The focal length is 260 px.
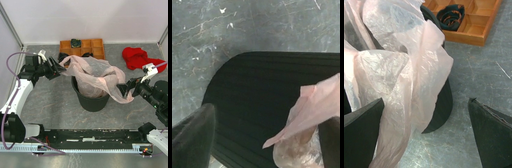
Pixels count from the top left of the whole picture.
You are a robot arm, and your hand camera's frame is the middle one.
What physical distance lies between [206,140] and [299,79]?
0.548 feet

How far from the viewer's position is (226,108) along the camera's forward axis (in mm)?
326

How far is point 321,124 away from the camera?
4.88 inches

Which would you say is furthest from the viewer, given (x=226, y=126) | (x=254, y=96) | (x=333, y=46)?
(x=333, y=46)

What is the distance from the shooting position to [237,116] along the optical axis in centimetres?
31.1

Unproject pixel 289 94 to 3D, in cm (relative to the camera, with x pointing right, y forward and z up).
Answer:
(3.4, 26.4, -1.1)

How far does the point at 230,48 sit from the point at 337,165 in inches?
11.97

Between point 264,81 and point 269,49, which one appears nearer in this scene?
point 264,81

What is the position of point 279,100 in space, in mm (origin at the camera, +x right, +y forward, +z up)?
(25, 270, -17)

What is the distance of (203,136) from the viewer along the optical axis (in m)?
0.113

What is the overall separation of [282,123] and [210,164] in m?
0.180

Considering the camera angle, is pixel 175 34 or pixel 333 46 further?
pixel 333 46

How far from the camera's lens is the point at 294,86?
26.6cm

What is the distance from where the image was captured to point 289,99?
0.857ft

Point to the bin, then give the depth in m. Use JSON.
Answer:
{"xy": [261, 91], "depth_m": 0.292}

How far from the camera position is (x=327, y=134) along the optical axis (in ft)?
0.365

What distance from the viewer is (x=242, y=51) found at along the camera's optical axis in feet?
1.308

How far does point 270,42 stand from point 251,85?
0.503 ft
